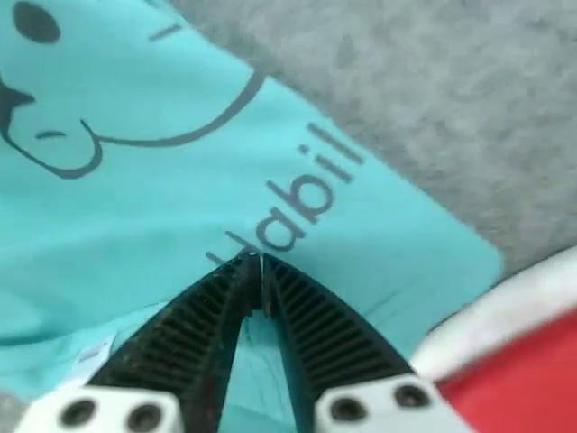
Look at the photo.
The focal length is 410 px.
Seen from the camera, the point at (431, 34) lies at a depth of 13 centimeters.
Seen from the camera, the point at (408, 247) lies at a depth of 15 centimeters.
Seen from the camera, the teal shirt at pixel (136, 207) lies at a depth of 14 centimeters.
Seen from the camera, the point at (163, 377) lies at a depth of 8 centimeters.
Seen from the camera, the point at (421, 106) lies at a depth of 13 centimeters.
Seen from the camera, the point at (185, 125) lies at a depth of 13 centimeters.
